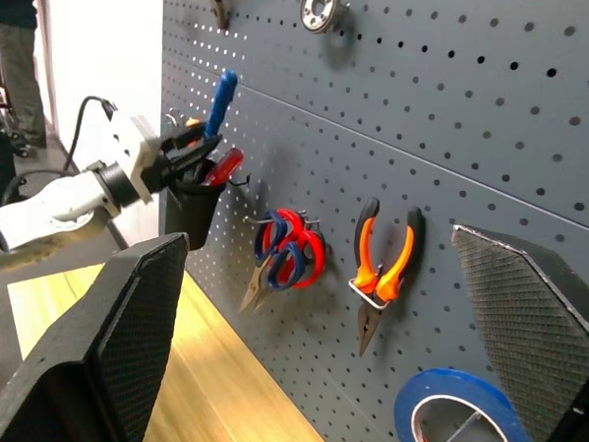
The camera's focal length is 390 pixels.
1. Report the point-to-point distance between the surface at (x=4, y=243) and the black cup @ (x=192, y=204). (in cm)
19.7 centimetres.
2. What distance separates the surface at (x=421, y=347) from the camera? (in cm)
34.1 centimetres.
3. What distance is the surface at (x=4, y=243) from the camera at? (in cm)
36.6 centimetres.
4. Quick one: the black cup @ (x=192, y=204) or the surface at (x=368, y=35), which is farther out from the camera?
The black cup @ (x=192, y=204).
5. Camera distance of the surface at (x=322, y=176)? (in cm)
40.5 centimetres.
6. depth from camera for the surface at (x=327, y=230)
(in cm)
41.3 centimetres.
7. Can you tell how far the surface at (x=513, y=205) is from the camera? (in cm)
26.2 centimetres.
